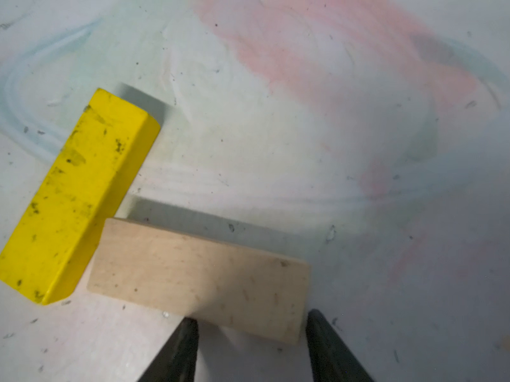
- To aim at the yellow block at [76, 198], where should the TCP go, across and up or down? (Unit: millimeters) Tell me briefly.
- About 78 mm to the left and 44 mm up.
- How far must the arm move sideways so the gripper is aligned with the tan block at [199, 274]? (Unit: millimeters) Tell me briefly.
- 19 mm to the left or so.
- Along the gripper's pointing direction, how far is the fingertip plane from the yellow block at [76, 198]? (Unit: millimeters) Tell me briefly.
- 24 mm more.
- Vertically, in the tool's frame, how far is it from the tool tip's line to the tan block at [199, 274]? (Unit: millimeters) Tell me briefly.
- Just 23 mm up.
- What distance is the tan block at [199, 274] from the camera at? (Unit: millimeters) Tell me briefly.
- The tan block at [199, 274] sits about 87 mm away.
